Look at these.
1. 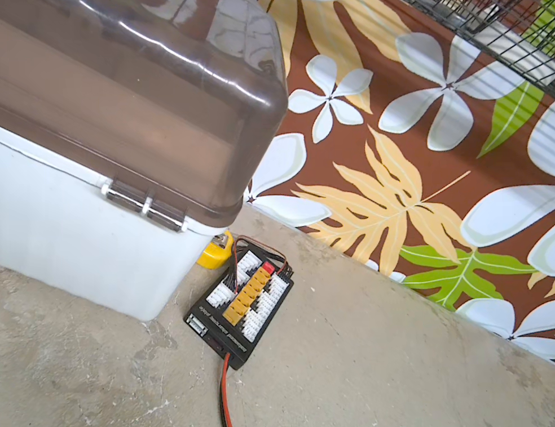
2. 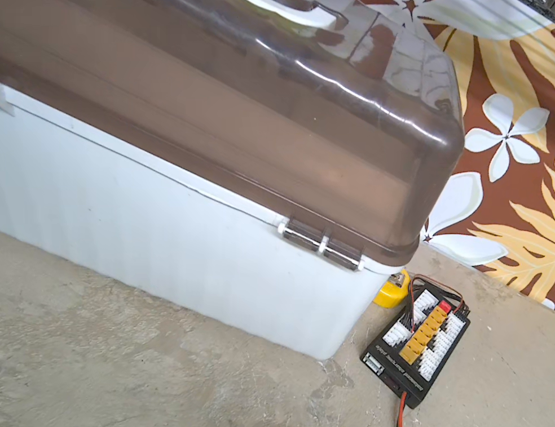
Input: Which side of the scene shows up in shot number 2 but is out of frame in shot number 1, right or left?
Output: left
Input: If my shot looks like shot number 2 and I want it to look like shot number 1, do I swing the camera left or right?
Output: right
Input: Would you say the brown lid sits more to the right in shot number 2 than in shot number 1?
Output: yes
